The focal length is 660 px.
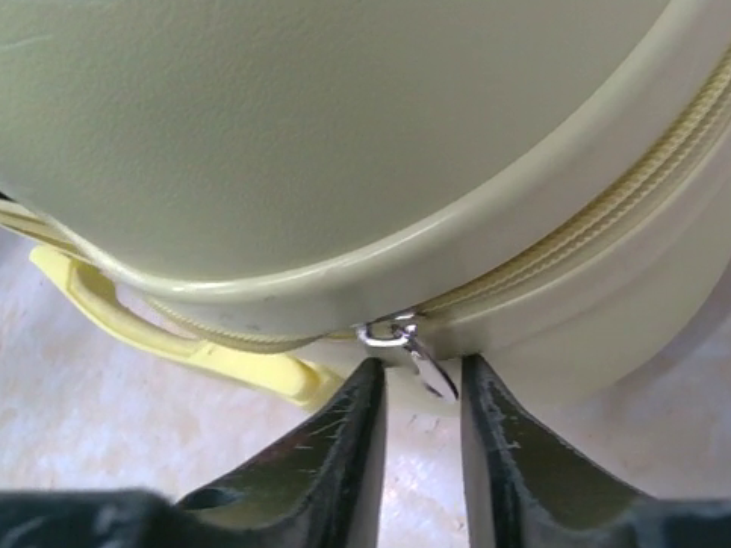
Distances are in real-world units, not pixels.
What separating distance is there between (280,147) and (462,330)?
5.6 centimetres

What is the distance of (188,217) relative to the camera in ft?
0.366

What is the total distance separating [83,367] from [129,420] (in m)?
0.077

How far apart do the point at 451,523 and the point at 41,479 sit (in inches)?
11.35

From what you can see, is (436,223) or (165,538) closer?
(165,538)

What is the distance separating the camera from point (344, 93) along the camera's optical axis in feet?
0.304

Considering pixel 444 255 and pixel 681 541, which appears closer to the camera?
pixel 681 541

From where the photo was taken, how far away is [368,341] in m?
0.135

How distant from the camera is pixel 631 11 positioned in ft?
0.304

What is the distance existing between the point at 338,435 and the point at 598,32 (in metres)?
0.070

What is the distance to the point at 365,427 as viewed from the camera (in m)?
0.103

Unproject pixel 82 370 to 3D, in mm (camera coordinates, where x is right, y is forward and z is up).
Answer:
(-178, 438, -61)

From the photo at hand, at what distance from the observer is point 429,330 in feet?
0.432

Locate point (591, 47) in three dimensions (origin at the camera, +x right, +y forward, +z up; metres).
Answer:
(0.034, 0.094, 0.034)

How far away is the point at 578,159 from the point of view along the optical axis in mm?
102

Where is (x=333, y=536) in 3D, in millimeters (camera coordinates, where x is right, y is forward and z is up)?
(-3, 68, -27)

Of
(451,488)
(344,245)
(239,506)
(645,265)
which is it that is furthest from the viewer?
(451,488)

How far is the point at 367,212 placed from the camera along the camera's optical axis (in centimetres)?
10.7

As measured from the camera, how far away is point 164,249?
0.393ft

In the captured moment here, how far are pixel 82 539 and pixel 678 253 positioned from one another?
0.462 ft

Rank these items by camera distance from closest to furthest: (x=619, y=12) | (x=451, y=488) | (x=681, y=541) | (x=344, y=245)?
1. (x=681, y=541)
2. (x=619, y=12)
3. (x=344, y=245)
4. (x=451, y=488)

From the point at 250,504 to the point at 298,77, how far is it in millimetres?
55

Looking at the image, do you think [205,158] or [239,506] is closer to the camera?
[239,506]
